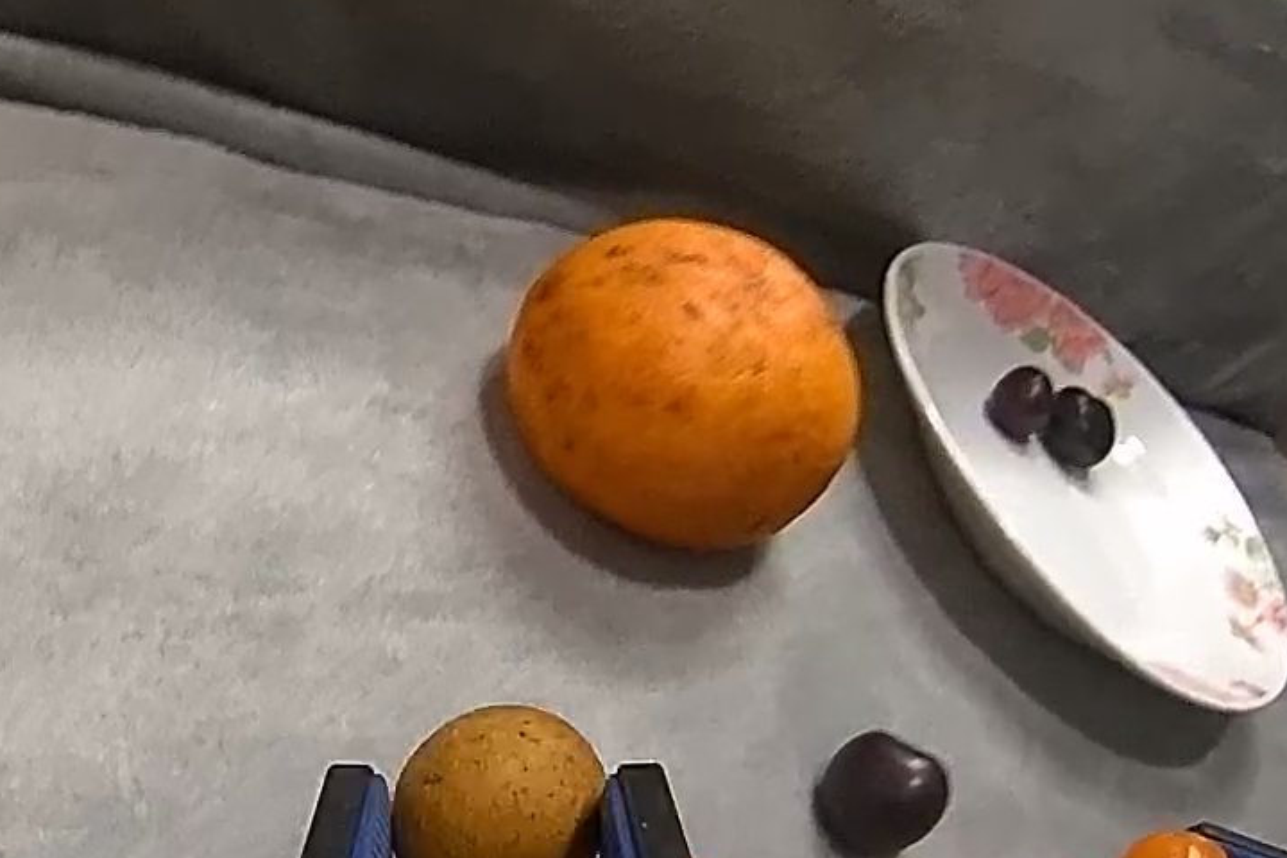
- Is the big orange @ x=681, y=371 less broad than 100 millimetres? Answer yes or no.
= yes
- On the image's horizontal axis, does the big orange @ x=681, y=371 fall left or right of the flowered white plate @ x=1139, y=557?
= left
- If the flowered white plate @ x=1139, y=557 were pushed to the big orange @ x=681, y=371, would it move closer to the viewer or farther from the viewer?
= closer
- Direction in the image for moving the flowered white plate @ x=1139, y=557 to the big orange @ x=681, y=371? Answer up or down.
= up
